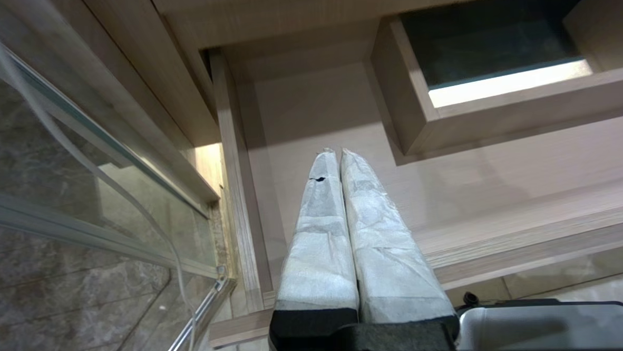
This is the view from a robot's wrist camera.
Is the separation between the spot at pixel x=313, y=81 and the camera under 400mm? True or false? False.
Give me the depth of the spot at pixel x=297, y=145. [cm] It's roughly 55.8cm from the lens.
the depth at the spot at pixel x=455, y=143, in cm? That's 55.7cm.
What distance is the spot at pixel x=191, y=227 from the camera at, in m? I'd say 0.601m.
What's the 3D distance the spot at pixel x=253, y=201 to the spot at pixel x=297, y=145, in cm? The distance is about 13.0cm.
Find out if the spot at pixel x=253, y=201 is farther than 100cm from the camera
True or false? False.
